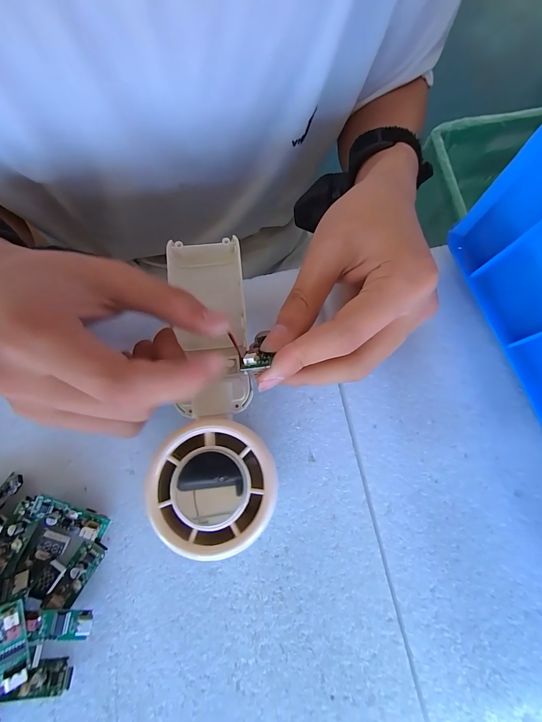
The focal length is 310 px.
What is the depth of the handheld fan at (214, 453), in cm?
16.1
